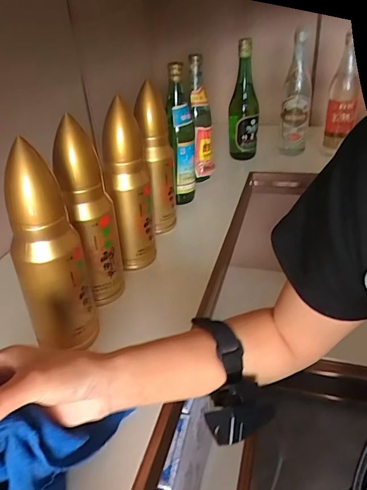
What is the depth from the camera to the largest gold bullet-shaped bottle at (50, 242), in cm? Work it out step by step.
Opposite edges: (17, 136), (70, 349)
Actual span across the line of sight ~ 23.8 cm
Span in pixels = sqrt((70 - 17)**2 + (349 - 136)**2) = 219 px
Focal length ~ 390 px
Depth = focal length * actual span / span in pixels = 390 * 23.8 / 219 = 42.4 cm
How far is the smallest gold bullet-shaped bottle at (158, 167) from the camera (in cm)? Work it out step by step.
Opposite edges: (144, 81), (172, 229)
Actual span across the line of sight ~ 25.2 cm
Span in pixels = sqrt((172 - 144)**2 + (229 - 81)**2) = 151 px
Depth = focal length * actual span / span in pixels = 390 * 25.2 / 151 = 65.1 cm
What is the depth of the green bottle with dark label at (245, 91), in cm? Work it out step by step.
Opposite edges: (243, 37), (243, 160)
Actual span across the line of sight ~ 29.6 cm
Span in pixels = 160 - 37 = 123 px
Depth = focal length * actual span / span in pixels = 390 * 29.6 / 123 = 93.9 cm
